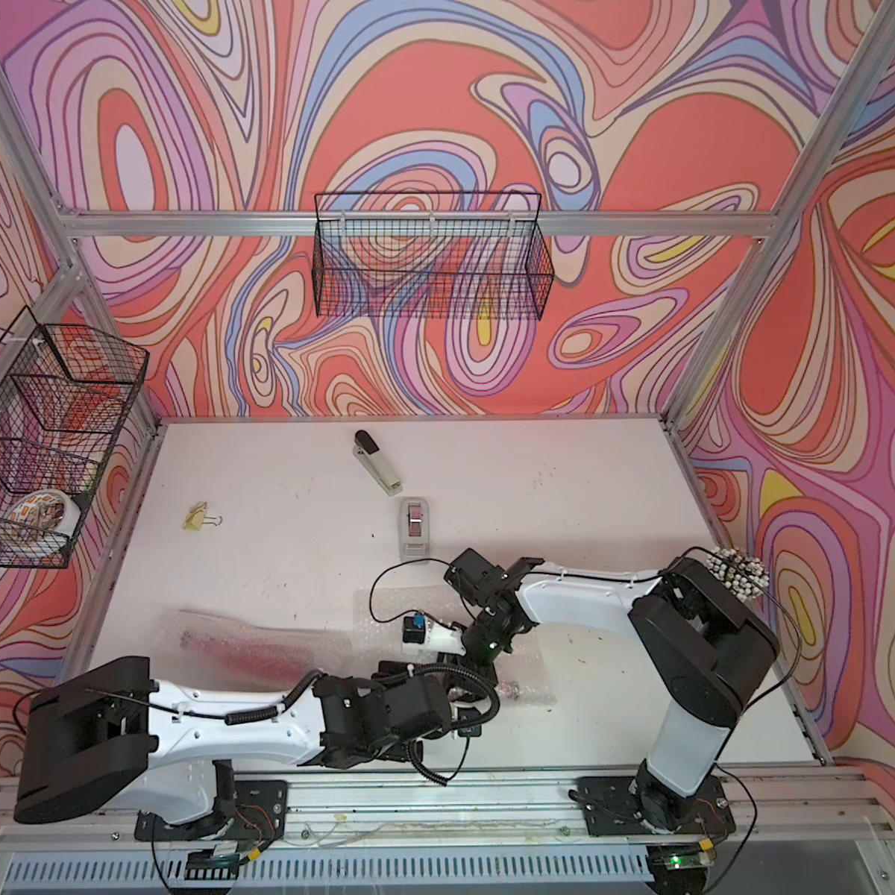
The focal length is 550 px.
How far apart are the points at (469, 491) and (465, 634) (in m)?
0.365
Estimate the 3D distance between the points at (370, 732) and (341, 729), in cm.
5.7
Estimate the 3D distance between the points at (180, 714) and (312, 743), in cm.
13.6
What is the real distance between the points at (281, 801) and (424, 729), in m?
0.286
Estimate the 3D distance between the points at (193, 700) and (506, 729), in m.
0.523
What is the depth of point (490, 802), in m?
0.764
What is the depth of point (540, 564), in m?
0.683
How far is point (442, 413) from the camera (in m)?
1.261
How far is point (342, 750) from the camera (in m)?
0.559
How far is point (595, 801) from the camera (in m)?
0.728
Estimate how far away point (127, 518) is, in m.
1.096
